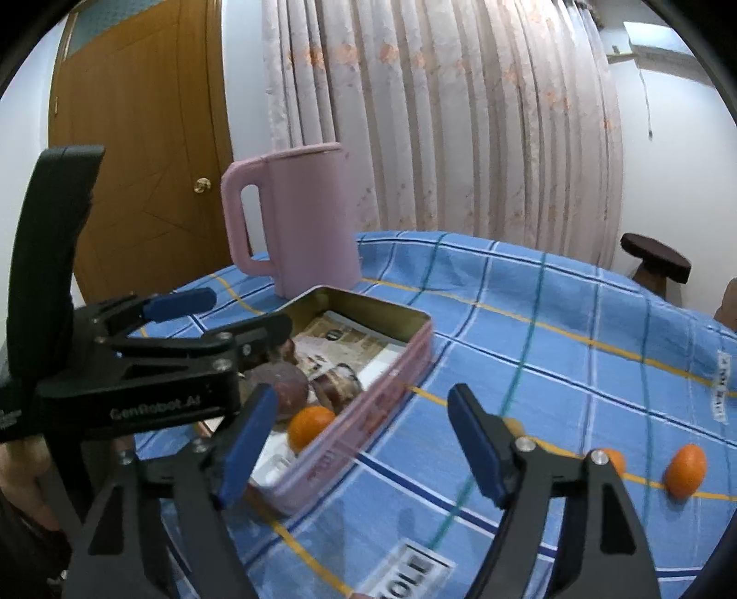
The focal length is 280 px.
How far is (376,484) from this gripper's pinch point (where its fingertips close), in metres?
0.084

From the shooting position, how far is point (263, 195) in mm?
337

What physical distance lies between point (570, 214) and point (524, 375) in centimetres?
174.4

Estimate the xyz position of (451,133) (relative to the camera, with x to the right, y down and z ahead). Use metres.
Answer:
(0.384, -0.759, 0.955)

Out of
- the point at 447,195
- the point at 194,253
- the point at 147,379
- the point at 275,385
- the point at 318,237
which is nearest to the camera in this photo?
the point at 147,379

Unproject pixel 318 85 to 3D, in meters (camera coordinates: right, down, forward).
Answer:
(-0.140, -0.774, 0.707)

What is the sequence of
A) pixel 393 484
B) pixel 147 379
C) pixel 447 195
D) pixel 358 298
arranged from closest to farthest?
pixel 147 379 < pixel 393 484 < pixel 358 298 < pixel 447 195

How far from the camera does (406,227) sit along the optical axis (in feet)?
3.433

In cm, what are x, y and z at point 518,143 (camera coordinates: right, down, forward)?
(72.6, -78.7, 96.1)

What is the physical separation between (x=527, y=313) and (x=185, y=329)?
452 millimetres

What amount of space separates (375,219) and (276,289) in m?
0.685

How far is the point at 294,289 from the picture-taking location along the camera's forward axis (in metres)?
0.395

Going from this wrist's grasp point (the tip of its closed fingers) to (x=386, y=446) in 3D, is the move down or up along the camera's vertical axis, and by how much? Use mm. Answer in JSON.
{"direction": "down", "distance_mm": 59}

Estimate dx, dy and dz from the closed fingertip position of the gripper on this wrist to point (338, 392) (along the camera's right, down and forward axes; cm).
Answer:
(-1.7, 2.1, 7.5)

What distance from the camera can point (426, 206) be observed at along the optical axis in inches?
42.69

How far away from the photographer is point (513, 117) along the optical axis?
0.894m

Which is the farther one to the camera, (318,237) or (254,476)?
(318,237)

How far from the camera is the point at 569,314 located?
26.5 cm

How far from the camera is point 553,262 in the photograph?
29.4cm

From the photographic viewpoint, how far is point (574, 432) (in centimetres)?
16.2

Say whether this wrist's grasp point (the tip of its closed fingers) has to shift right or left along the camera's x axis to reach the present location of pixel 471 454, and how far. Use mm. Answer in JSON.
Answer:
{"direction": "right", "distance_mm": 38}

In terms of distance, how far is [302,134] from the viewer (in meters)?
0.780

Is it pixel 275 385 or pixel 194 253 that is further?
pixel 194 253

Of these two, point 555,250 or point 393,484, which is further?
point 555,250

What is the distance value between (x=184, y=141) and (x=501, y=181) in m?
1.345

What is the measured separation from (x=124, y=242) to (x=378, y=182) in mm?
960

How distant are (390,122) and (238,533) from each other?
44.07 inches
